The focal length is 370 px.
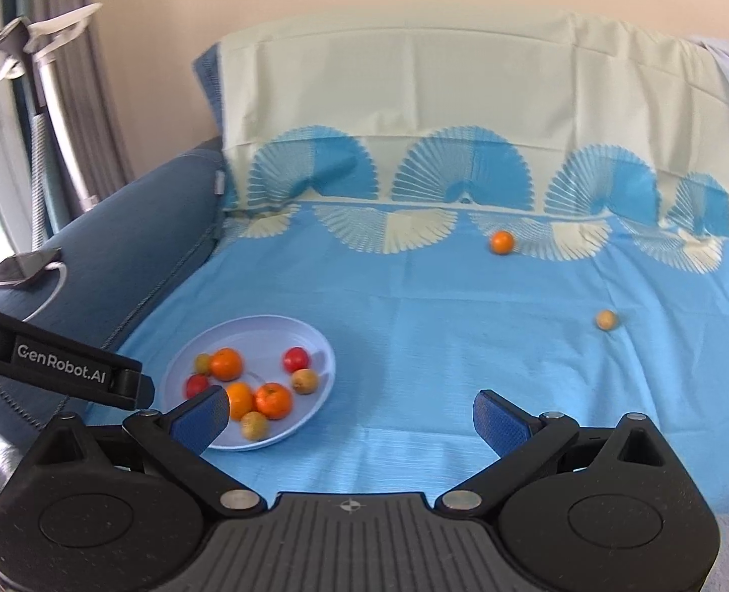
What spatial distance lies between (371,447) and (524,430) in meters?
0.26

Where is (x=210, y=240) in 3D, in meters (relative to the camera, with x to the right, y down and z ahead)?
(-0.295, -0.108, 0.676)

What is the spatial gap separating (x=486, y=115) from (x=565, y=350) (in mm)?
450

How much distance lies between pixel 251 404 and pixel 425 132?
54.8 centimetres

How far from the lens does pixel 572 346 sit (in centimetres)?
40.0

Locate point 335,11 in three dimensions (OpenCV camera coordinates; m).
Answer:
(-0.050, -0.541, 0.567)

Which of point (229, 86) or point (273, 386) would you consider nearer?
point (273, 386)

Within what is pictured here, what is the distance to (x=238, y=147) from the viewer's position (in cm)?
67.7

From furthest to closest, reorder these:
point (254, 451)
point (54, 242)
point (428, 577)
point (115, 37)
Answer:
point (115, 37) → point (54, 242) → point (254, 451) → point (428, 577)

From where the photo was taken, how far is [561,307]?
45.9 cm

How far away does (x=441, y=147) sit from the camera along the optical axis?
65.0cm

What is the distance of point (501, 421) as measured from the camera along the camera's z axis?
0.360 feet

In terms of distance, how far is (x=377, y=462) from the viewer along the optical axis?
31.4 centimetres

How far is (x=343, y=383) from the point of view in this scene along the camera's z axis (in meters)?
0.40

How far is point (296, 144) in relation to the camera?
2.205 ft

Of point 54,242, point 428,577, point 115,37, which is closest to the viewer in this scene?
point 428,577

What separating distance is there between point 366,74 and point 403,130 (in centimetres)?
12.7

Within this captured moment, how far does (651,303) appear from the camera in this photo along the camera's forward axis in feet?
1.42

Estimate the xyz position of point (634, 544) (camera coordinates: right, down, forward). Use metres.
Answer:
(0.042, 0.038, 0.037)

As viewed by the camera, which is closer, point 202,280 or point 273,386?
point 273,386

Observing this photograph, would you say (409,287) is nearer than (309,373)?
No

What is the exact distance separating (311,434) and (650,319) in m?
0.46

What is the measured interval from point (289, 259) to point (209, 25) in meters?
0.67
